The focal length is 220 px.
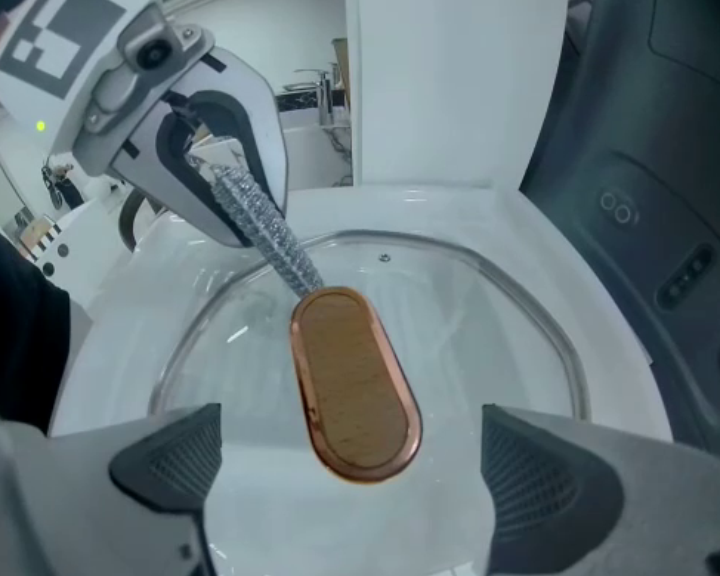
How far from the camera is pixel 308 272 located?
0.122 meters

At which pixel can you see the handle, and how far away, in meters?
[354, 386], 0.070 meters

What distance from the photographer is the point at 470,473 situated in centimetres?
11.4

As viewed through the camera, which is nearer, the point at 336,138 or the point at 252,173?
the point at 252,173

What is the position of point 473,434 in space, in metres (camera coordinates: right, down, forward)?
(0.081, 0.101, 0.130)

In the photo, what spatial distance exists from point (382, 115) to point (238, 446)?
0.340 m

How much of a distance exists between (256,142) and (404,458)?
16.1 cm

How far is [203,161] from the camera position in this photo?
464 mm

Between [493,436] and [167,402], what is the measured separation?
20.9 centimetres

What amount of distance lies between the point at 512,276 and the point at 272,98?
225 millimetres

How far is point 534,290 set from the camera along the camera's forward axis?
169 mm

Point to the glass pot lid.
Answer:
(487, 327)

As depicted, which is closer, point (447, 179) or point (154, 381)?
point (154, 381)

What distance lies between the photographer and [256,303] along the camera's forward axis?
0.193 m

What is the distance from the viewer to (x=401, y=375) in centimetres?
7.2

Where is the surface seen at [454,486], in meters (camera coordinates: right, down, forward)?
(0.065, 0.130, 0.111)

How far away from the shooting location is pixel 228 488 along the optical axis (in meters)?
0.106

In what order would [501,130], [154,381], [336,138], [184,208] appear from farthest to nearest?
[336,138] > [501,130] > [154,381] > [184,208]

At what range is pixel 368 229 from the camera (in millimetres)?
216
